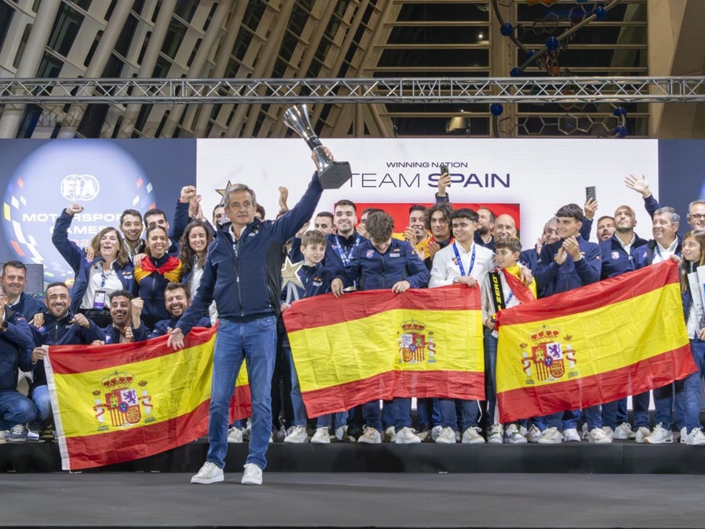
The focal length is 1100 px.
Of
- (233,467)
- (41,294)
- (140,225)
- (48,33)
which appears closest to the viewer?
(233,467)

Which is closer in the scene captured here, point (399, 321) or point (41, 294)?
point (399, 321)

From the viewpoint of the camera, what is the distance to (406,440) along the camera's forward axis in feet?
25.1

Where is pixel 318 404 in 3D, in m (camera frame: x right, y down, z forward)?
(-0.25, 1.00, 7.89)

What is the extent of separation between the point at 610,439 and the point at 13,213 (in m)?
7.56

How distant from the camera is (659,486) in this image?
6427 mm

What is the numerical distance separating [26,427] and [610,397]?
4.22 meters

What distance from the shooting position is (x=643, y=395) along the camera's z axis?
8.41 m

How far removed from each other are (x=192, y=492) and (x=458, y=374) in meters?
2.52

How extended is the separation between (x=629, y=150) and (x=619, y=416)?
4830 mm

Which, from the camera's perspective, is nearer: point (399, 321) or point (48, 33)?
point (399, 321)

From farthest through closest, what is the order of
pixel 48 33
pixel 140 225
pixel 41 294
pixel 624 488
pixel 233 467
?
pixel 48 33, pixel 41 294, pixel 140 225, pixel 233 467, pixel 624 488

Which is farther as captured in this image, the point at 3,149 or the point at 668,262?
the point at 3,149

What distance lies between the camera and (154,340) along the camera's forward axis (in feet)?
25.9

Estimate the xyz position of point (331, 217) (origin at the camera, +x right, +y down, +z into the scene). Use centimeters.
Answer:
(-18, -41, 959)

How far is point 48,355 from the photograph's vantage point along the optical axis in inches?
309

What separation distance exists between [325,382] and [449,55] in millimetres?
31191

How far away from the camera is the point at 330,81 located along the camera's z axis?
13.2 metres

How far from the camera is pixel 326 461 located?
754 centimetres

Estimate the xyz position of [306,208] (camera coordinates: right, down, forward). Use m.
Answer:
(-0.26, -0.32, 6.29)

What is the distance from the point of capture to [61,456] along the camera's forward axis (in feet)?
25.1

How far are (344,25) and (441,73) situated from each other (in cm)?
579

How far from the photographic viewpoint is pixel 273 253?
6.70 meters
